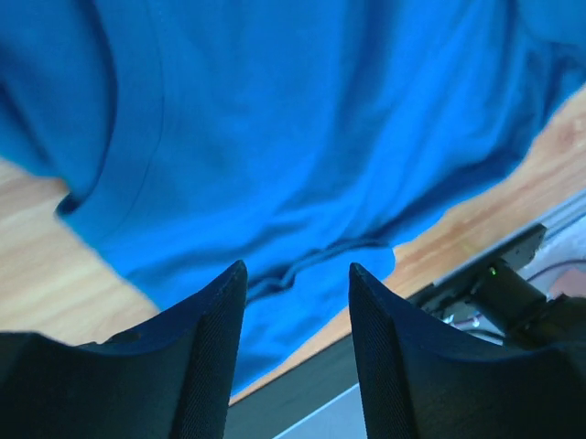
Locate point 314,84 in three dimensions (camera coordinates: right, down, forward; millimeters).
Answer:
(8, -68, 175)

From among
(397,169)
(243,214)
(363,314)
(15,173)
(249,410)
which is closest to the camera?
(363,314)

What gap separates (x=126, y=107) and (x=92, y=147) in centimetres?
2.2

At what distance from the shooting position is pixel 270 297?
0.241m

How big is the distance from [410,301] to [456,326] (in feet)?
0.458

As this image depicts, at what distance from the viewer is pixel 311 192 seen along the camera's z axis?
0.703 ft

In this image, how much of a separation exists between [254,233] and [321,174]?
0.175 ft

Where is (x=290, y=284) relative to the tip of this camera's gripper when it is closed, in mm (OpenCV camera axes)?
(-5, 23, 101)

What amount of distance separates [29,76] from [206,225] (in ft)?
0.321

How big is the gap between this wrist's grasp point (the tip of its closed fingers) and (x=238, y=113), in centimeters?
7.6

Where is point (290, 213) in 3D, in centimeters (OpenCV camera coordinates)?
(-0.5, -0.5, 21.6)

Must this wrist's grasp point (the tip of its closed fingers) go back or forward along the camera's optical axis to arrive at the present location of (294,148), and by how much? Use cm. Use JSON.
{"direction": "forward", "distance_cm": 4.2}

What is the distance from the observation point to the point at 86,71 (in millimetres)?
128

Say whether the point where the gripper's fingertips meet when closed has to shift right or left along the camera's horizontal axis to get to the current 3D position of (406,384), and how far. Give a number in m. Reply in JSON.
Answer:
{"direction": "right", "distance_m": 0.022}

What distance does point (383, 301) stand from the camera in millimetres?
102

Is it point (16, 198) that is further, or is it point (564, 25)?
point (564, 25)

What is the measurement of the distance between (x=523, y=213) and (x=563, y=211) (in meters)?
0.103

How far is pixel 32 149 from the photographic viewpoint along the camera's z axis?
13.2 cm

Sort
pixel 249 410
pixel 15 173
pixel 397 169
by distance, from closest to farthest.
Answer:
pixel 15 173
pixel 397 169
pixel 249 410

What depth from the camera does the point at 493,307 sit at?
392mm

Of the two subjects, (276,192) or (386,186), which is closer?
(276,192)

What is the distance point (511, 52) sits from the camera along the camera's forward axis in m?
0.227

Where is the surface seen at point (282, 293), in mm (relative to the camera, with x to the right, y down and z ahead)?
(-11, 49, 244)

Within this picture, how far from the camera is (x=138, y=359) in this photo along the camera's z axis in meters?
0.049

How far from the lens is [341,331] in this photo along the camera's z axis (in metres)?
0.352

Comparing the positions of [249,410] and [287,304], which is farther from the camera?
[249,410]
